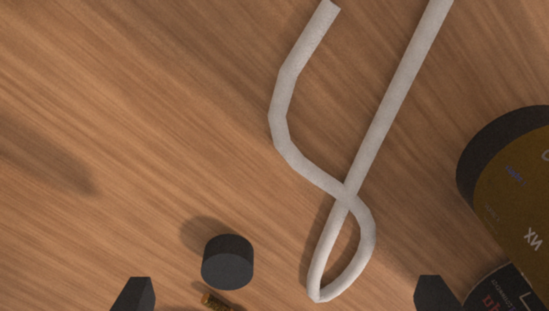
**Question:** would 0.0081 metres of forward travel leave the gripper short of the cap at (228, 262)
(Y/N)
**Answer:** Y

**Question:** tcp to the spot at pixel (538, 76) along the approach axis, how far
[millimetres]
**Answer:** 36 millimetres from the fingertips.

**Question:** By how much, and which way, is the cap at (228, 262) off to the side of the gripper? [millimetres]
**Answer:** For the cap at (228, 262): 23 millimetres to the left.

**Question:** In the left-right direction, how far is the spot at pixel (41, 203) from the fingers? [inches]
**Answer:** It's 3.9 inches to the left.

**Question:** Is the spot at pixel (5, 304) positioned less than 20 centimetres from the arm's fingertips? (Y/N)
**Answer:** Y

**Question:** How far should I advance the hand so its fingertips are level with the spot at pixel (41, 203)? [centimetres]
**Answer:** 3.0 centimetres more.

